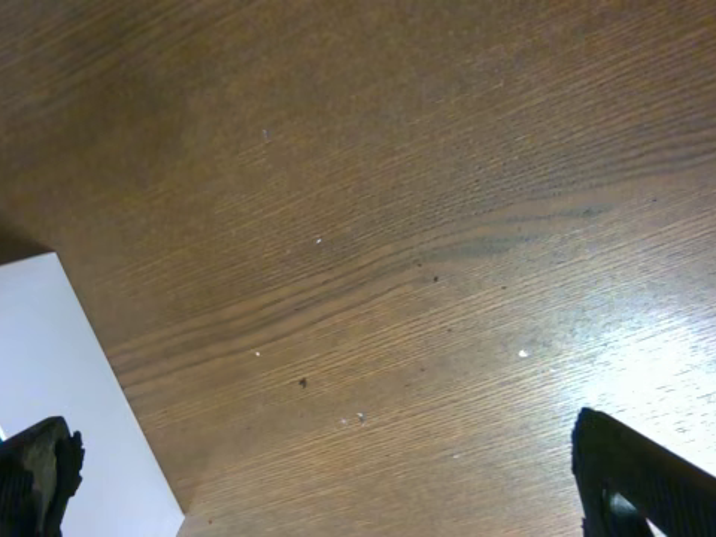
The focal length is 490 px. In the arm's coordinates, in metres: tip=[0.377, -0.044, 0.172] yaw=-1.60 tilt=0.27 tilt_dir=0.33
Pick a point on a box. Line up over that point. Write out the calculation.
Box: pixel (6, 311)
Where the gripper would land: (338, 273)
Error right in the picture ≈ -0.158 m
Error up in the picture ≈ -0.013 m
Picture right, in the arm's axes = (cos(yaw), sin(yaw)) = (cos(-1.60), sin(-1.60)) = (-0.029, -1.000)
Picture up, in the arm's axes = (-sin(yaw), cos(yaw)) = (1.000, -0.029)
Move = error right × picture right + error up × picture up = -0.158 × (-0.029, -1.000) + (-0.013) × (1.000, -0.029) = (-0.008, 0.158) m
Target = tip + move = (0.377, -0.044) + (-0.008, 0.158) = (0.369, 0.114) m
Distance to move = √((-0.008)² + 0.158²) = 0.158 m
Lined up before moving (within 0.02 m)? 0.158 ≥ 0.02, so no
